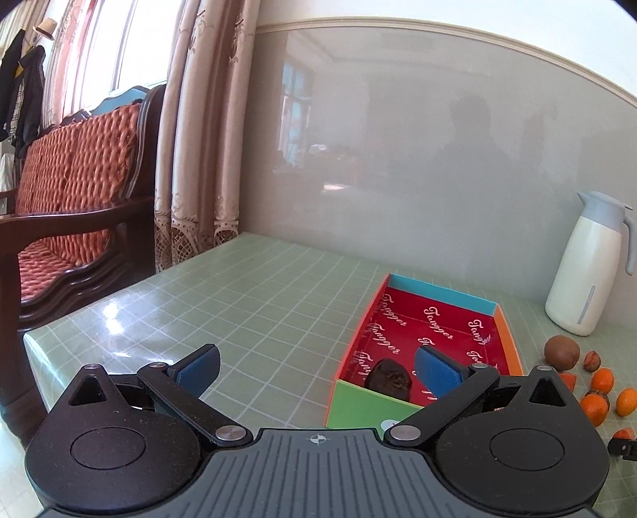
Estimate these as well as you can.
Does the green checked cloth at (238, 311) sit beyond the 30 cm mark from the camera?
Yes
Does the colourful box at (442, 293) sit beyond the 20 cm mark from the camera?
Yes
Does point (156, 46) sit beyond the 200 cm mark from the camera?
No
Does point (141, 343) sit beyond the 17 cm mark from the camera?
Yes
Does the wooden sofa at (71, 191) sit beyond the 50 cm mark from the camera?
Yes
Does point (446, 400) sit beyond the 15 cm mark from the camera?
No
